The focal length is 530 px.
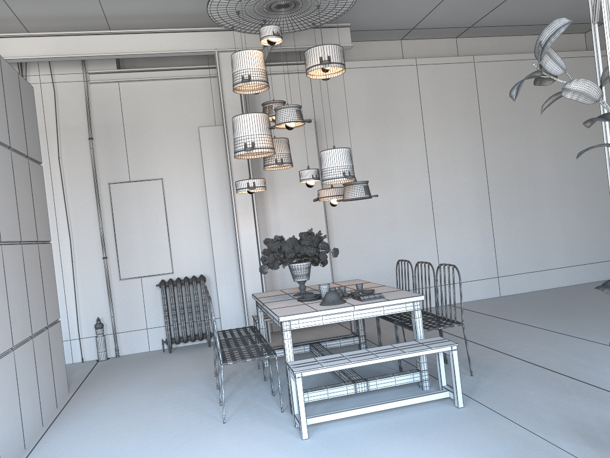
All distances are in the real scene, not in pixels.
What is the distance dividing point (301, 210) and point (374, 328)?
76.9 inches

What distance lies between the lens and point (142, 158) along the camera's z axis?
731 cm

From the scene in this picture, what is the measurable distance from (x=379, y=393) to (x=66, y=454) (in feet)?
8.08

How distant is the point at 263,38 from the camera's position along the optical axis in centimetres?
465

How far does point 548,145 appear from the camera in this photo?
342 inches

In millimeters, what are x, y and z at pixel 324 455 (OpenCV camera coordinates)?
(124, 1448, 3383)

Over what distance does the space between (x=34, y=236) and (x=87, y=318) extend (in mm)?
2434

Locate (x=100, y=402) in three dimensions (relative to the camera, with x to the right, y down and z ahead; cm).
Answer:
(-198, 168, 512)

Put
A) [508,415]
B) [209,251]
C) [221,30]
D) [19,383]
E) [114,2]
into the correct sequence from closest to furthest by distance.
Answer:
[508,415] < [19,383] < [114,2] < [221,30] < [209,251]

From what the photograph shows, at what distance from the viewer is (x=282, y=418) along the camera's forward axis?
4.11m

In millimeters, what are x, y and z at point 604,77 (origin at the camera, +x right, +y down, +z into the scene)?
(1142, -576, 2015)

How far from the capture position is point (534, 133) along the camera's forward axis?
8.64m

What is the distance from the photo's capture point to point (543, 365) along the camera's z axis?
15.5 ft

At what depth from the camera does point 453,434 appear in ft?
11.4

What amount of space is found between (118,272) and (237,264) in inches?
63.5

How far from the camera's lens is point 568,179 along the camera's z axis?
345 inches

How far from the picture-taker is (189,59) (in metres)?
7.92

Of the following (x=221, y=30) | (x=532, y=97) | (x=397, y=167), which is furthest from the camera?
(x=532, y=97)

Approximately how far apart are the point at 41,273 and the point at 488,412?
4.15 meters

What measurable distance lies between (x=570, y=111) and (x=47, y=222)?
806 centimetres

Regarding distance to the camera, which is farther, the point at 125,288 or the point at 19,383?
the point at 125,288

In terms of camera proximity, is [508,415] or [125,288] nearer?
[508,415]
